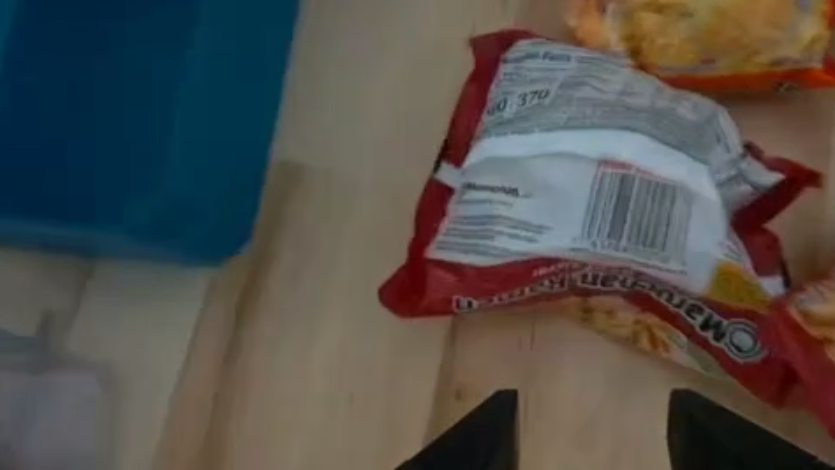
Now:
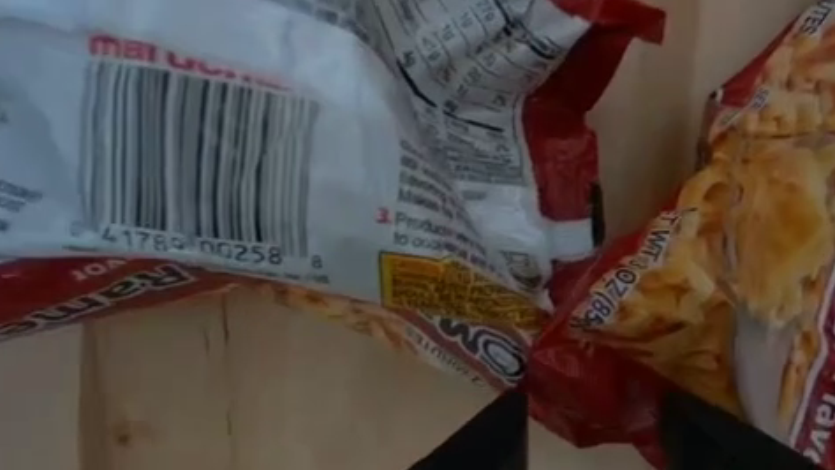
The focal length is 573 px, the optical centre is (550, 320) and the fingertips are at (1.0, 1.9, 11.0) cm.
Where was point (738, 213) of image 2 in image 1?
out of view
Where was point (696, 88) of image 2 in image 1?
[828, 221]
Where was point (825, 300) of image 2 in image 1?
out of view
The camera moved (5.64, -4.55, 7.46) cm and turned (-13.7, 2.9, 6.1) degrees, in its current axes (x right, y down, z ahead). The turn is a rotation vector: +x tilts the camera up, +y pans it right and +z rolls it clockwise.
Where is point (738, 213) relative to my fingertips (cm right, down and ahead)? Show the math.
In image 1: out of view, so can't triangulate
Estimated depth ≈ 10.9 cm
Right of the camera = (x − centre x) × depth / focal length = (738 − 550) × 10.9 / 573 = 3.6 cm
Down from the camera = (y − centre y) × depth / focal length = (213 − 320) × 10.9 / 573 = -2.0 cm
From the fingertips = (right, down, depth) − fingertips = (3.6, -2.0, 10.9) − (1.0, 1.9, 11.0) = (2.6, -3.9, -0.1) cm
Between the fingers? no
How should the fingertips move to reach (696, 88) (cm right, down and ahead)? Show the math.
In image 1: (828, 221)
Lens distortion: small
With the camera's turn undone = (828, 221) rotated by (13.7, -2.9, -6.1) degrees = (793, 45)
Parallax in x = 793 − 696 = 97 px
Pixels from centre = 793 − 550 = 243 px
Depth = (focal length × move right − pixels from centre × move ahead) / parallax = (573 × 5.64 − 243 × 7.46) / 97 = (3231.72 − 1812.78) / 97 = 1418.94 / 97 = 14.6 cm
Right of the camera = (x − centre x) × depth / focal length = (696 − 550) × 14.6 / 573 = 3.7 cm
Down from the camera = (y − centre y) × depth / focal length = (88 − 320) × 14.6 / 573 = -5.9 cm
From the fingertips = (right, down, depth) − fingertips = (3.7, -5.9, 14.6) − (1.0, 1.9, 11.0) = (2.7, -7.8, 3.6) cm
Between the fingers? no
